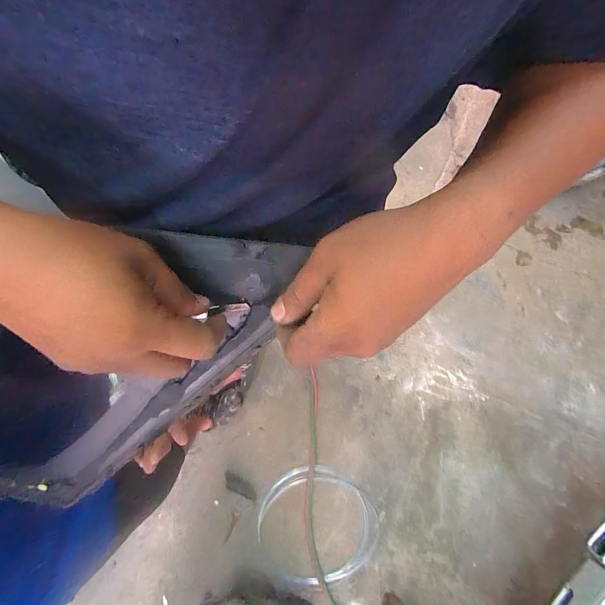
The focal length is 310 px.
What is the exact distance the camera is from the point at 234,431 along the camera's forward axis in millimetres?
1287

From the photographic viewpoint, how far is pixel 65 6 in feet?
0.43

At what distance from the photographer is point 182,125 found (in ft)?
0.56

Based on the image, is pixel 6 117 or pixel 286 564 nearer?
pixel 6 117

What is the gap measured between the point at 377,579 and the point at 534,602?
1.842 feet

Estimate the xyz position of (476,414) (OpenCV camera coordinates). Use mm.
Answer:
(756, 488, 1357)

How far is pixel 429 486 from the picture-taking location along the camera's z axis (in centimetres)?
131.1

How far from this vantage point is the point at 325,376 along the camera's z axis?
133.5 centimetres

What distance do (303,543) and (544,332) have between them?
139.0 cm

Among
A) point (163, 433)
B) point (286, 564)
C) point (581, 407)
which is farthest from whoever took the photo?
point (581, 407)

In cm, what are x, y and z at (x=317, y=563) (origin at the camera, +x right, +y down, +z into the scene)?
(5.8, 103.1, 122.9)

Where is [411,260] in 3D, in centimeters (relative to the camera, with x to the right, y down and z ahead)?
(6.3, -2.5, 18.0)

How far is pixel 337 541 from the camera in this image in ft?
4.15

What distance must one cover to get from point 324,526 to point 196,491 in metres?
0.54

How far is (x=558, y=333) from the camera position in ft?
4.66

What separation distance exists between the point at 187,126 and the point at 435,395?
56.75 inches

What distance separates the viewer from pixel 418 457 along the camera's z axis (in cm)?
132.2

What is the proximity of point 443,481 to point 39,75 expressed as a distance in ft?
5.31

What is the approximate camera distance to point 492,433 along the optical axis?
4.409 ft

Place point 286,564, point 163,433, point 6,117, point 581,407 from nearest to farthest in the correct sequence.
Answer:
point 6,117
point 163,433
point 286,564
point 581,407

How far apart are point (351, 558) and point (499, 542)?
0.60 meters

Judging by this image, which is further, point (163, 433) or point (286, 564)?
point (286, 564)
